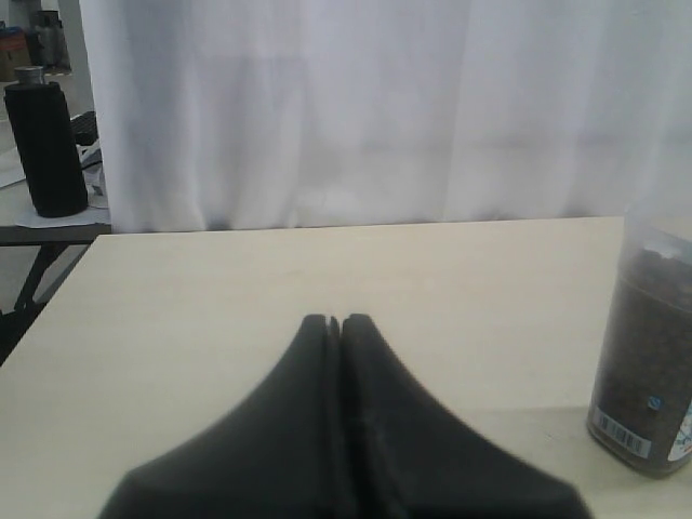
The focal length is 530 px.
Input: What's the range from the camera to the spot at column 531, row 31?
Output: 24 in
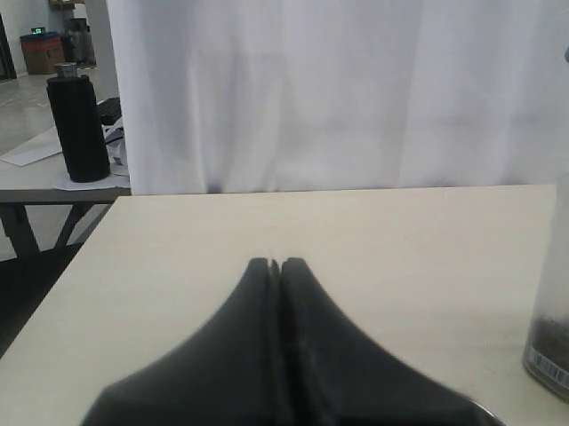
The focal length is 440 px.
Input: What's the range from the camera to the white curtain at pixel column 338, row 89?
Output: 24 in
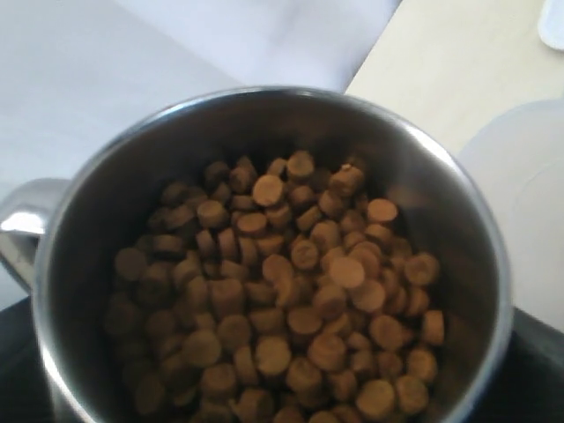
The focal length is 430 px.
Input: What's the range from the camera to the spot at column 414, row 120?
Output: 17 in
